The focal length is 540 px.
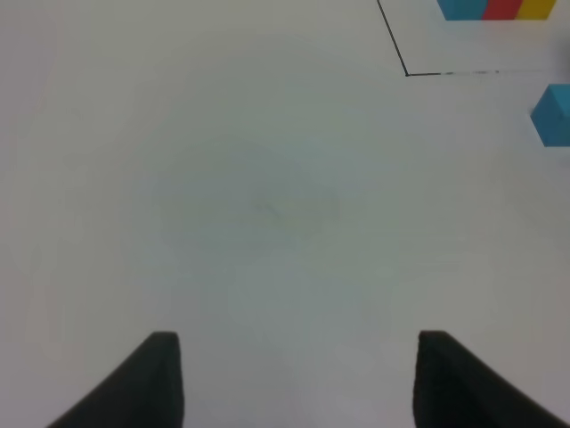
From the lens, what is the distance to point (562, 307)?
407 mm

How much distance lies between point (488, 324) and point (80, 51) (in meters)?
0.44

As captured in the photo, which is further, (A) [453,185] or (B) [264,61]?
(B) [264,61]

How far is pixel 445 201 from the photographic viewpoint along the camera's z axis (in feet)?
1.50

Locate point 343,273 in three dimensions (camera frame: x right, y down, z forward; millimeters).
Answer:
(45, 47, 408)

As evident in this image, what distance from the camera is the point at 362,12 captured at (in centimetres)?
60.5

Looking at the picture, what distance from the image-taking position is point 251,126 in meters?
0.49

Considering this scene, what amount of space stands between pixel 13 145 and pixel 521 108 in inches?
18.30

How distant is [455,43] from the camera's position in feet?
1.92

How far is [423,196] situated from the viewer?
1.504ft

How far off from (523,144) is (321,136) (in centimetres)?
18.7

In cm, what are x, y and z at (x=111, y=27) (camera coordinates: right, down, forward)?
(-17.5, -18.7, 55.6)

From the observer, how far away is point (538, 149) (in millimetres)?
502

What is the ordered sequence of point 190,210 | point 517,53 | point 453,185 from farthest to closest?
point 517,53 → point 453,185 → point 190,210

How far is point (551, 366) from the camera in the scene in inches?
14.90

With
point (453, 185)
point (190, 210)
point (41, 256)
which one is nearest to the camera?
point (41, 256)

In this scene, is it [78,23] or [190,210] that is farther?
[78,23]

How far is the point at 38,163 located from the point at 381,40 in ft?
1.18

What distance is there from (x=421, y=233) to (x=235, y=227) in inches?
5.87

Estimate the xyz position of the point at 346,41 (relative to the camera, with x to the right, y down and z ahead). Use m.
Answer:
(0.066, -0.179, 0.574)

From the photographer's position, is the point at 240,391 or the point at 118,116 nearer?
the point at 240,391

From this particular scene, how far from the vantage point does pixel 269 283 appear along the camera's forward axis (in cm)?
39.8

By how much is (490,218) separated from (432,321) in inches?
4.46
